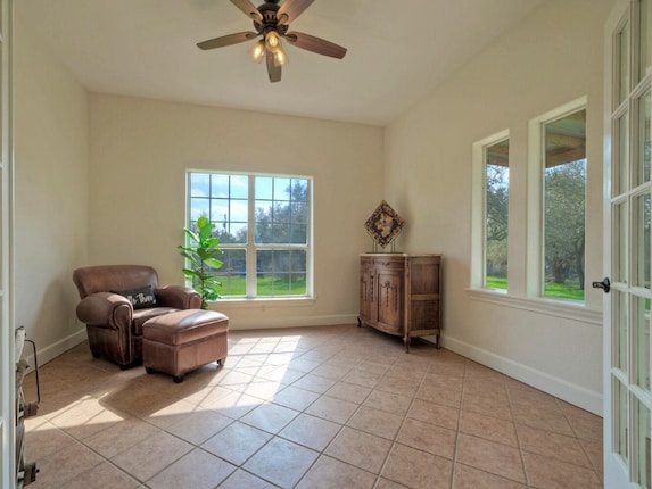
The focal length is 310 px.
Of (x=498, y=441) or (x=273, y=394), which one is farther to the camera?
(x=273, y=394)

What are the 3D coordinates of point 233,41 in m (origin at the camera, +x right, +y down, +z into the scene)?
(-0.70, -1.53, 2.33)

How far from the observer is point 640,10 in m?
1.16

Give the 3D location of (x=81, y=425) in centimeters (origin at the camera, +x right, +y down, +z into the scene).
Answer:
(-150, 111, 187)

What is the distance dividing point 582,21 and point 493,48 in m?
0.77

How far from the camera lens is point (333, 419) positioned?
2008 millimetres

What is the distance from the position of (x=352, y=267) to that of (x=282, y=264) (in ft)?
3.33

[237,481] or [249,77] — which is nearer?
[237,481]

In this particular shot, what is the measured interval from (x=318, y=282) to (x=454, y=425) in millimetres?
2723

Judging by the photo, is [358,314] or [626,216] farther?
[358,314]

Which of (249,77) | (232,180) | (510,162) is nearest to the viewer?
(510,162)

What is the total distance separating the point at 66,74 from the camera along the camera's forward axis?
3.22m

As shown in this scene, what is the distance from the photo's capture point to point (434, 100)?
3.68m

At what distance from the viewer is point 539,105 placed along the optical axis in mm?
2509

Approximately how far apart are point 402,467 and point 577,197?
2247 millimetres

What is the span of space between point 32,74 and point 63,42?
405 millimetres

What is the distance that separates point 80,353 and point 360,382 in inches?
114

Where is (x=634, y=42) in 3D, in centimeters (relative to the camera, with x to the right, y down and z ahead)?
(113, -74, 118)

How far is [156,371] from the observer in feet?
8.81

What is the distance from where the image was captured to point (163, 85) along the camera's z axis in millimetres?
3519

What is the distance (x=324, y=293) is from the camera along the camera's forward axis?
14.7 feet

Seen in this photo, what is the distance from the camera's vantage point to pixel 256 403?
2.20 meters

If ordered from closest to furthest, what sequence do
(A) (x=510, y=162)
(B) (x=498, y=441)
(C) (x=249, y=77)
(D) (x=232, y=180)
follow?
(B) (x=498, y=441) < (A) (x=510, y=162) < (C) (x=249, y=77) < (D) (x=232, y=180)
